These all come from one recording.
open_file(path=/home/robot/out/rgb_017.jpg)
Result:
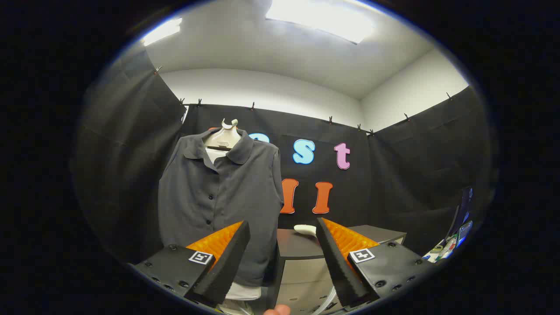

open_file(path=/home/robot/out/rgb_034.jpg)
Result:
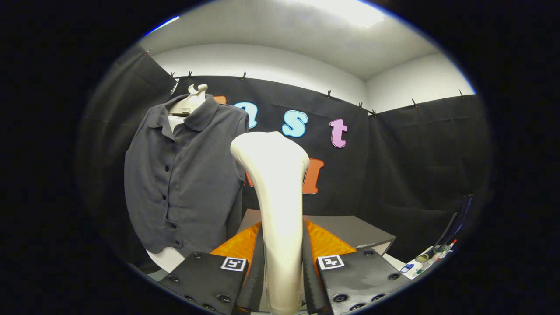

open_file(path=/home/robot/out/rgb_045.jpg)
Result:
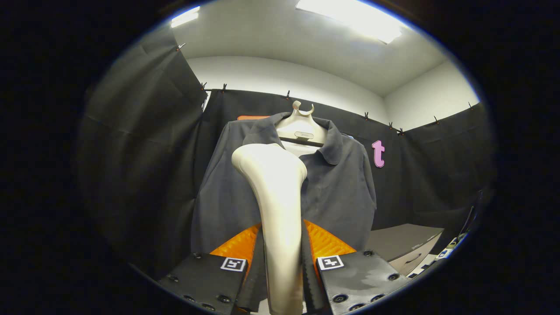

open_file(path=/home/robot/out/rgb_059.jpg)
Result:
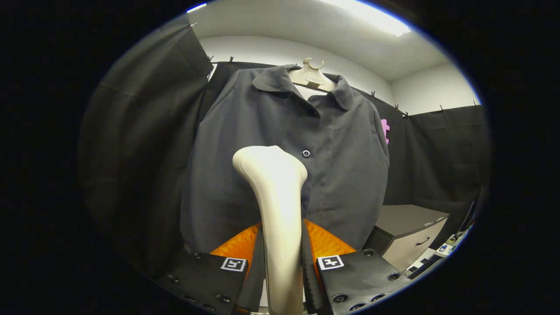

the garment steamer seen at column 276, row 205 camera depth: 11 cm
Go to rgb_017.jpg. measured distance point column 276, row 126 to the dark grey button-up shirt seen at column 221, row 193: 106 cm
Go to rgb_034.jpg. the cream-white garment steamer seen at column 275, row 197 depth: 12 cm
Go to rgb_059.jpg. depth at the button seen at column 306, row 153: 28 cm
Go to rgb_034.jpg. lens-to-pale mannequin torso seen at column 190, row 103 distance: 38 cm
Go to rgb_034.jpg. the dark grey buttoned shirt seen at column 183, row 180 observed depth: 34 cm
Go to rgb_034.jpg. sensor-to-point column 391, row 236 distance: 35 cm
